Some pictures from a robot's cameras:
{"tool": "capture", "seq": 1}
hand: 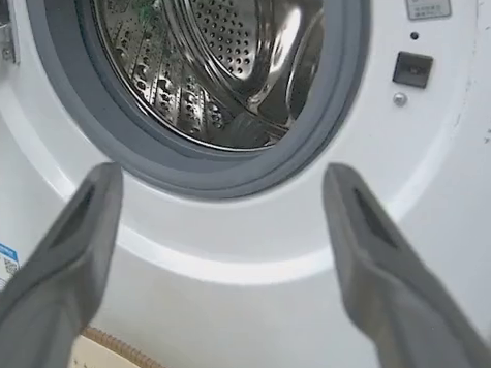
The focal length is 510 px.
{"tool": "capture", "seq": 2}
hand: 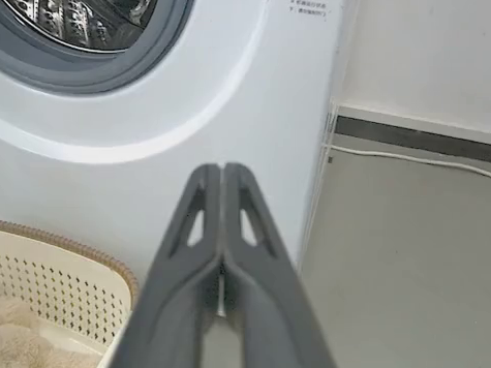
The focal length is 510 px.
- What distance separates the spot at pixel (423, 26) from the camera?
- 89.1 cm
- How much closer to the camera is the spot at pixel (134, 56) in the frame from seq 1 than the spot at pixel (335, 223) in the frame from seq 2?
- 25.9 cm
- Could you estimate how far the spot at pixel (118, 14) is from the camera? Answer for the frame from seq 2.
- 84.2 cm
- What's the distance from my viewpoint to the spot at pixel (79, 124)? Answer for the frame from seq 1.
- 51.9 cm
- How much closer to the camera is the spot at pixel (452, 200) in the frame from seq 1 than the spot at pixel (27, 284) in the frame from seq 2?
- 29.2 cm
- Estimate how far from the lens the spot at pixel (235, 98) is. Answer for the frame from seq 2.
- 46.4 cm
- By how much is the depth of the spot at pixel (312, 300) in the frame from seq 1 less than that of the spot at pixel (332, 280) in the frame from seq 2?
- 33.6 cm
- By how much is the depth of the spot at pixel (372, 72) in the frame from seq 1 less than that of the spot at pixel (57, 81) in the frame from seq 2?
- 18.2 cm
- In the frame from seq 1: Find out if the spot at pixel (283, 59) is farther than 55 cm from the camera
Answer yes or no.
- yes
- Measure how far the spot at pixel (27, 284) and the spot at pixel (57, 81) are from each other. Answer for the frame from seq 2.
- 27.2 cm
